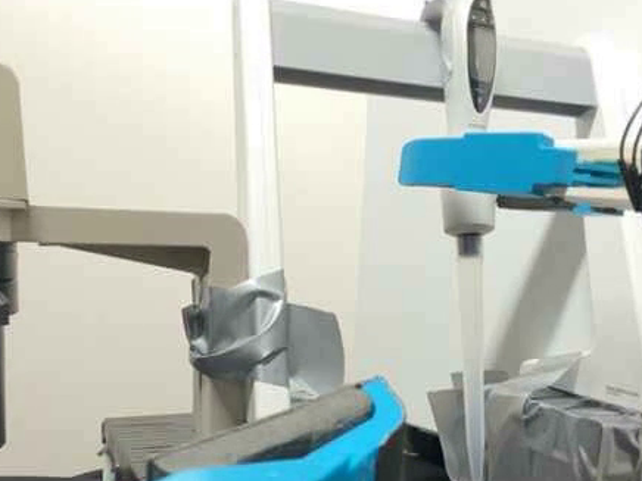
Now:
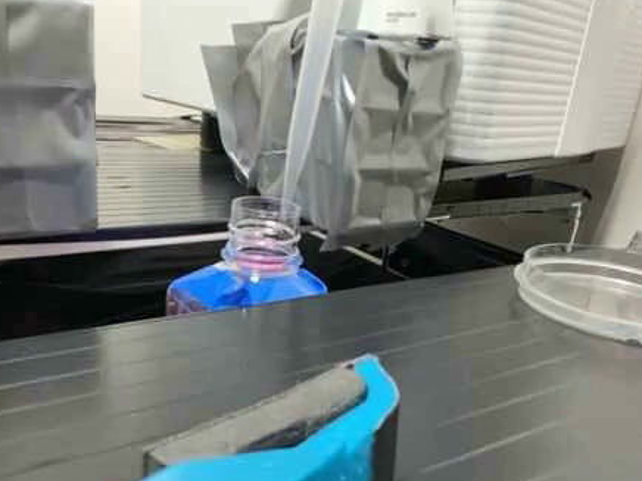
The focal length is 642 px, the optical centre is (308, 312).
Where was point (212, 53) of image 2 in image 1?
[436, 396]
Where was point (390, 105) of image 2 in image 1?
[626, 470]
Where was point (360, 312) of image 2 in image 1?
out of view
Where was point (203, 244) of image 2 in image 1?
out of view
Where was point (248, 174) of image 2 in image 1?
out of view
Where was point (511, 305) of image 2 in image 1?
out of view
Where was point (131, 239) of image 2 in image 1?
out of view
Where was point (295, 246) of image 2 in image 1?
out of view
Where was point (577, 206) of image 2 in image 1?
out of view
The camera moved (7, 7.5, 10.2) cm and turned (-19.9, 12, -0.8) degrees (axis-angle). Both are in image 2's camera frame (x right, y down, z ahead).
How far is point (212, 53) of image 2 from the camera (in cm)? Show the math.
Match in image 1: (436, 396)
Lens distortion: small
With the camera's turn undone = (436, 396) rotated by (19.9, -12, 0.8) degrees = (300, 171)
Shift in y = 171 - 53 = 118 px
Pixels from centre = 171 - 312 = -141 px
Depth = (focal length × move down - pixels from centre × move ahead) / shift = (642 × 7.5 - (-141) × 10.2) / 118 = (4815 - (-1438.2)) / 118 = 6253.2 / 118 = 53.0 cm
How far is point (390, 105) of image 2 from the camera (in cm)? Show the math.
Match in image 1: (626, 470)
Lens distortion: small
With the camera's turn undone = (626, 470) rotated by (19.9, -12, 0.8) degrees = (466, 243)
Shift in y = 243 - 105 = 138 px
Pixels from centre = 243 - 312 = -69 px
Depth = (focal length × move down - pixels from centre × move ahead) / shift = (642 × 7.5 - (-69) × 10.2) / 138 = (4815 - (-703.8)) / 138 = 5518.8 / 138 = 40.0 cm
